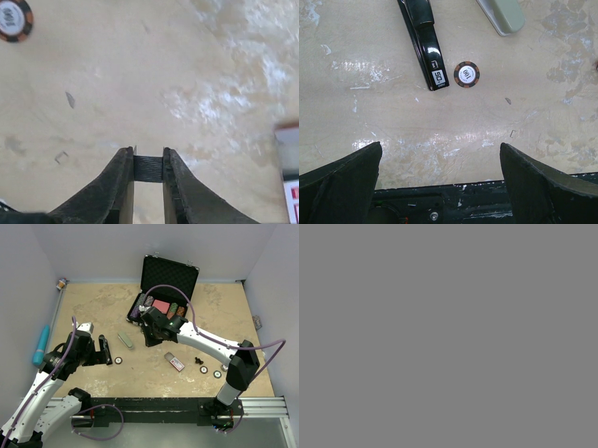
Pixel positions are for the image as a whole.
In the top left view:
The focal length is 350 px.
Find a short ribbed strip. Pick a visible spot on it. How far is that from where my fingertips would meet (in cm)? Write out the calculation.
Where the fingertips would meet: at (147, 175), depth ≈ 14.8 cm
Short ribbed strip: at (148, 169), depth ≈ 14.9 cm
Ahead = object depth − fingertip depth = 14.9 − 14.8 = 0.1 cm
Right of the fingertips ≈ 0.1 cm
Down from the fingertips ≈ -0.2 cm
Total distance = √(ahead² + right² + down²) = √(0.1² + 0.1² + (-0.2)²) = 0.2 cm
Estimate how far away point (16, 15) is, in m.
0.282
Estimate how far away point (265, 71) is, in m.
0.261
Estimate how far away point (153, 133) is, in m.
0.296
